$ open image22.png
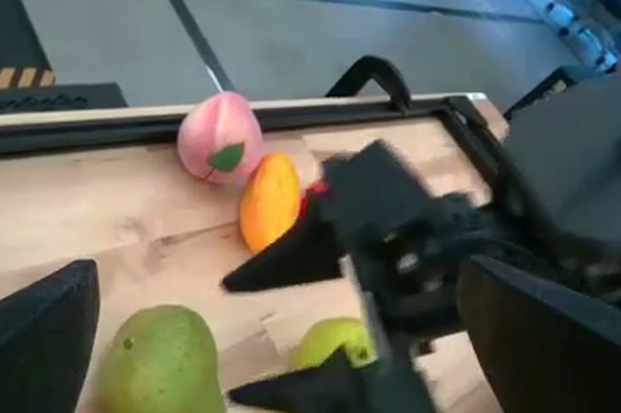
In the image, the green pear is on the left.
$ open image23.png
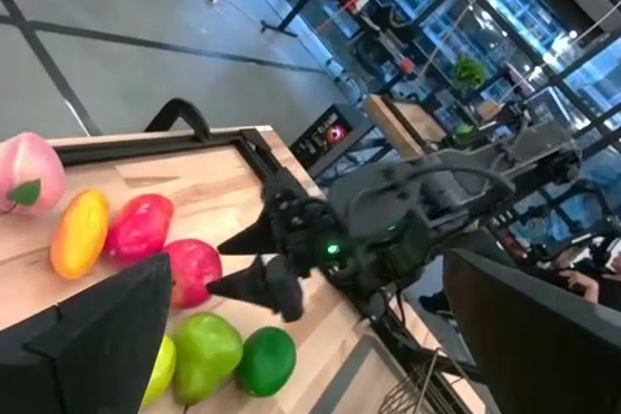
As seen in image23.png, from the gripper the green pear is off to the left.
